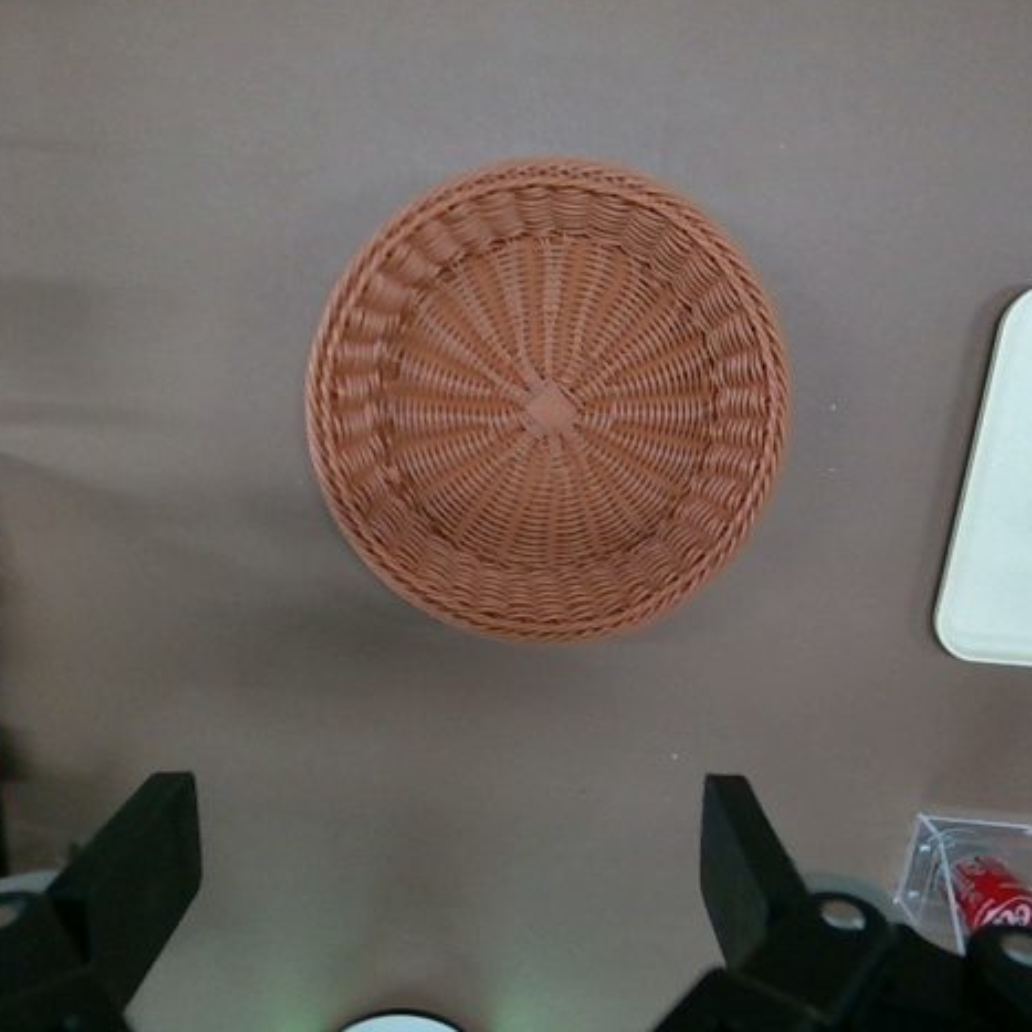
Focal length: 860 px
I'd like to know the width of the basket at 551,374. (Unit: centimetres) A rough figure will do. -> About 29 cm.
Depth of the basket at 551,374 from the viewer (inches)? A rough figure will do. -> About 22 in.
